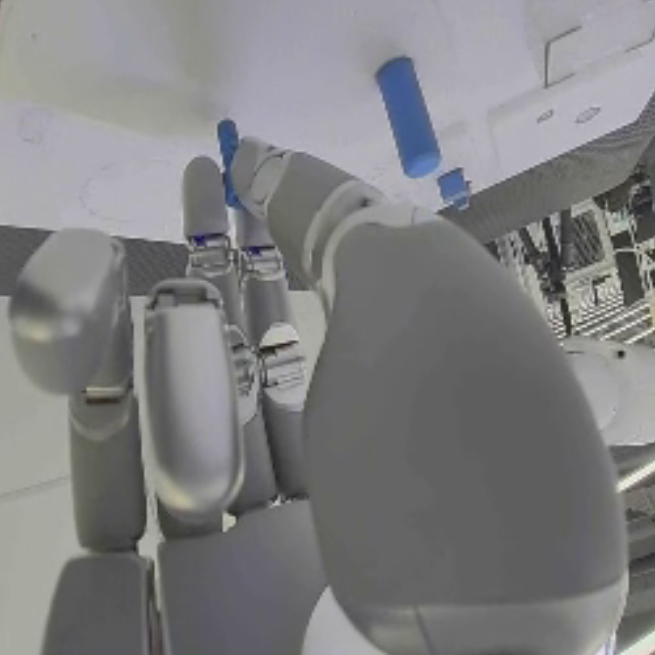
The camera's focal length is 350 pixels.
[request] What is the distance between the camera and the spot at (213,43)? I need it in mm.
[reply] That's 109 millimetres.
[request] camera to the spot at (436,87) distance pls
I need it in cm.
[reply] The spot at (436,87) sits about 16.6 centimetres away.
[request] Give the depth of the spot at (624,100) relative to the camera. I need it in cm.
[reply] That's 21.0 centimetres.
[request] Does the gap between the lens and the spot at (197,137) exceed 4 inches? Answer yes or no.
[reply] yes
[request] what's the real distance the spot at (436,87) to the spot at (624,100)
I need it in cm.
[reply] 20.7 centimetres or so.
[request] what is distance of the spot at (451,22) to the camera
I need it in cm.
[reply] Around 12.5 centimetres.
